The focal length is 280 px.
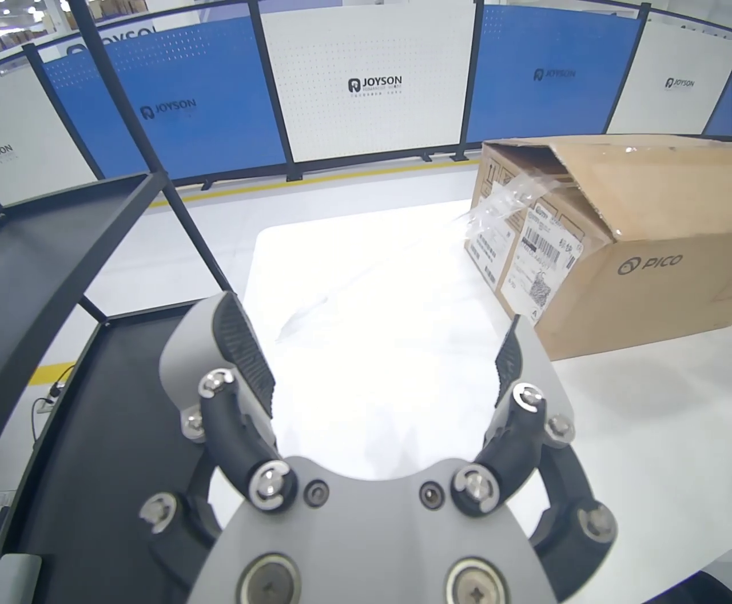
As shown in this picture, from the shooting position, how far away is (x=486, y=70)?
1.941 meters

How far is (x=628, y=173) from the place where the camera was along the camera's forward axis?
0.747ft

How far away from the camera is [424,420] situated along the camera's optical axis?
272mm

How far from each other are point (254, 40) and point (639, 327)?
8.116ft

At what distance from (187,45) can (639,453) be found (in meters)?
2.705

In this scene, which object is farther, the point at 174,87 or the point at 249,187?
the point at 249,187

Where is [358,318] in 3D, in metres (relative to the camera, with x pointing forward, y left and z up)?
(0.370, 0.020, -0.023)

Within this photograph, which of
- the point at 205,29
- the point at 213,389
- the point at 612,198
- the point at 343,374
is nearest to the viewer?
the point at 213,389

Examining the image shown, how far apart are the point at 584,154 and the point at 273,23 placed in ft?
7.598

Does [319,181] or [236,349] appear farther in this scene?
[319,181]

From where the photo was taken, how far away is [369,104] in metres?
2.050

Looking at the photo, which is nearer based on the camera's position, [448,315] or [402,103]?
[448,315]

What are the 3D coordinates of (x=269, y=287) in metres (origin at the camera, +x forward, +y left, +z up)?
(0.417, 0.160, 0.021)

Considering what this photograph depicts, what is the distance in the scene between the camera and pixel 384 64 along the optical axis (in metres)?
1.882

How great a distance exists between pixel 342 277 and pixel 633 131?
3.590m

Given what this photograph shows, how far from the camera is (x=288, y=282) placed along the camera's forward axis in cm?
42.4

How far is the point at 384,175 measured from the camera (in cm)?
227.9

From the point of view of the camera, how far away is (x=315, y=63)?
1.816m

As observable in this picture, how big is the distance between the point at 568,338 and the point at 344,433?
0.250m

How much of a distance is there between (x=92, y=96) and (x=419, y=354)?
8.737 feet

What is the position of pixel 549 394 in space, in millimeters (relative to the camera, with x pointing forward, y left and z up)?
(86, -56, -30)

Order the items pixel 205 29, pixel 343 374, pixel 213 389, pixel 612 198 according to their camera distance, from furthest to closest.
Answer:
pixel 205 29
pixel 343 374
pixel 612 198
pixel 213 389

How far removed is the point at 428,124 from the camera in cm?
220.9
